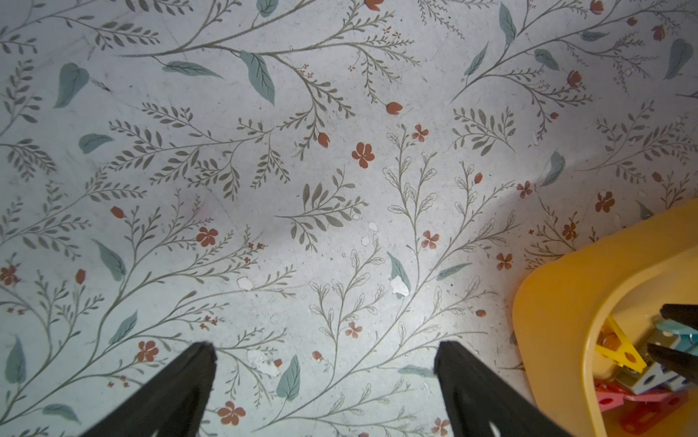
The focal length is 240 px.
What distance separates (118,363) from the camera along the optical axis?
17.6 centimetres

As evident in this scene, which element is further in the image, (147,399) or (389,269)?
(389,269)

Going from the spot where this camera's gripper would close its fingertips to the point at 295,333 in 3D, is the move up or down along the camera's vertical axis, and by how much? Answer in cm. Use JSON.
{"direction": "down", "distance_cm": 3.1}

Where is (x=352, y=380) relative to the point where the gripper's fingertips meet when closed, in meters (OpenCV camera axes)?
(0.013, 0.067, 0.092)

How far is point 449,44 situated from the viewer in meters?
0.178

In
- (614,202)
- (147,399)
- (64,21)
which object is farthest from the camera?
(614,202)

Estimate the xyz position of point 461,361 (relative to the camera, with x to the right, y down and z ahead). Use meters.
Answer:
(0.041, 0.044, 0.079)

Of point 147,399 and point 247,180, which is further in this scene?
point 247,180

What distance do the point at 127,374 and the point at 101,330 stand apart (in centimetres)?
3.6

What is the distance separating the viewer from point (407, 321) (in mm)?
187

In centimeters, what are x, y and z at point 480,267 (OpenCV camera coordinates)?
(11.1, 3.7, 18.8)

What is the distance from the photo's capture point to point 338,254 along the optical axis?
0.598 feet

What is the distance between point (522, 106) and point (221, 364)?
28.7cm

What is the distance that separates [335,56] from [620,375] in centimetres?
31.0

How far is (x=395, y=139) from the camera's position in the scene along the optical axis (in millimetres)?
181

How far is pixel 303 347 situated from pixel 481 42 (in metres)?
0.249

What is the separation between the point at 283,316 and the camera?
18.2 cm

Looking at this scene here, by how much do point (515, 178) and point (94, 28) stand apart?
1.032 ft

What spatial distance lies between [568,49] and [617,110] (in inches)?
2.28

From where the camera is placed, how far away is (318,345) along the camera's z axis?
7.26 inches

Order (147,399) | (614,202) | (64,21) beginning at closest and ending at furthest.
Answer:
(147,399), (64,21), (614,202)

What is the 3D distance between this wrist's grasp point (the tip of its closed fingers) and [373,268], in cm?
9.4

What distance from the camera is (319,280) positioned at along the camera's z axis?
182 millimetres

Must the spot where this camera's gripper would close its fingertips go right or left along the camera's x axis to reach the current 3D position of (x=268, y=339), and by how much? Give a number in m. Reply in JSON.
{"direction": "left", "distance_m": 0.050}

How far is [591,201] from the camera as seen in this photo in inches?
7.44

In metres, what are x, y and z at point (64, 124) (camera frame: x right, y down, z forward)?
(-0.186, -0.059, 0.167)
